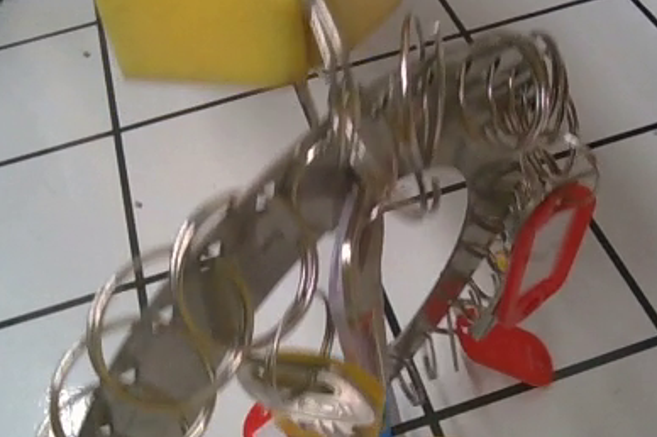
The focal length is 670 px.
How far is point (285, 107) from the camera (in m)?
0.36
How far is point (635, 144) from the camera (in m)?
0.32
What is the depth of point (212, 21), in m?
0.09
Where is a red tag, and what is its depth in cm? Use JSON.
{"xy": [510, 351], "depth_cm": 25.8}
